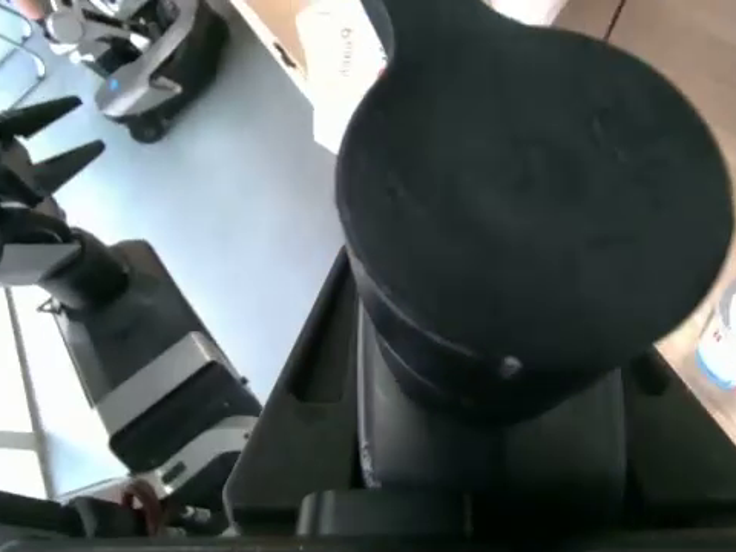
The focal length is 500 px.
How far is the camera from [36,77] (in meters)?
2.63

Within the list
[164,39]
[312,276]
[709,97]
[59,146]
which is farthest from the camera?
[59,146]

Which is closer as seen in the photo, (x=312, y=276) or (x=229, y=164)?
(x=312, y=276)

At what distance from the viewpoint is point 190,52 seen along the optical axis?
1930 millimetres

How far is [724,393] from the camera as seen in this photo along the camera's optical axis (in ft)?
1.28

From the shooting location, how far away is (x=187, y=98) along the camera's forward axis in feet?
6.84

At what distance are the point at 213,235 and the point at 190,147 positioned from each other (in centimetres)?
45.9

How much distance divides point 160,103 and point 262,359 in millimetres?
1086

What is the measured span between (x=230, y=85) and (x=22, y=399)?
4.572ft

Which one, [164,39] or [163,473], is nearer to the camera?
[163,473]

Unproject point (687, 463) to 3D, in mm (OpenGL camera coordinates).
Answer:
(46, -27, -69)

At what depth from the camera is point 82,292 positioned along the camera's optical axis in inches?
23.77

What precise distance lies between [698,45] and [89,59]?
2.16 meters

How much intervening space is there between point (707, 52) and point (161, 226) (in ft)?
5.86

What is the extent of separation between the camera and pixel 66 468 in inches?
65.13

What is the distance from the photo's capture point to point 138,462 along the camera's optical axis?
0.54m

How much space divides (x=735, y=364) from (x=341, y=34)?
593 millimetres

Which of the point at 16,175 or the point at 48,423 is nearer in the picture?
the point at 16,175

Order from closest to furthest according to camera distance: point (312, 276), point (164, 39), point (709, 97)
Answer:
point (709, 97) → point (312, 276) → point (164, 39)

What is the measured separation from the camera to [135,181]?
2.07 meters

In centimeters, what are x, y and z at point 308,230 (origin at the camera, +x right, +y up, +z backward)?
(-18.3, 14.4, -161.5)

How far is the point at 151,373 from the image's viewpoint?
568 mm

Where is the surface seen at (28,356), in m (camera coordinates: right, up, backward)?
(-1.237, -0.295, -1.941)
